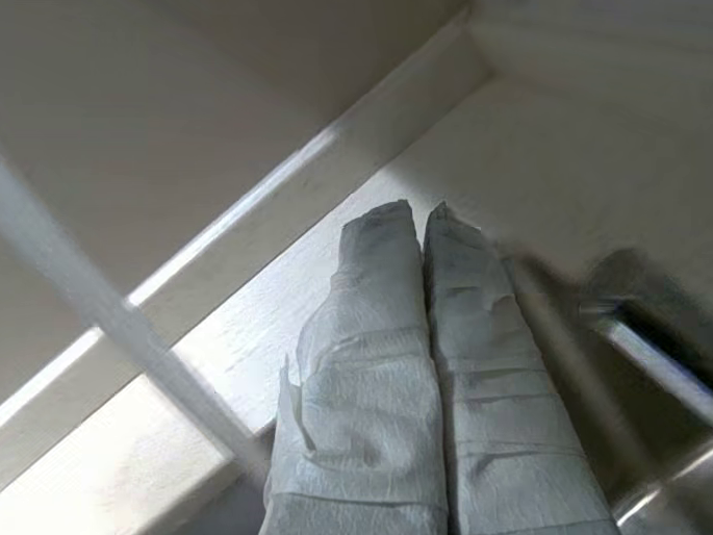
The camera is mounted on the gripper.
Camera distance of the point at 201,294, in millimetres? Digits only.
476

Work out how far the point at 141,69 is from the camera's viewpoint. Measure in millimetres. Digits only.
422

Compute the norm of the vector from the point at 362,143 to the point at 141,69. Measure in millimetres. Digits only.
155

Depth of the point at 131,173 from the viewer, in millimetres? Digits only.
446

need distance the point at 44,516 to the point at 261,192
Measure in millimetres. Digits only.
255

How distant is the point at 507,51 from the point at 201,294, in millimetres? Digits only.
267

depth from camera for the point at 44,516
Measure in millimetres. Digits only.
425

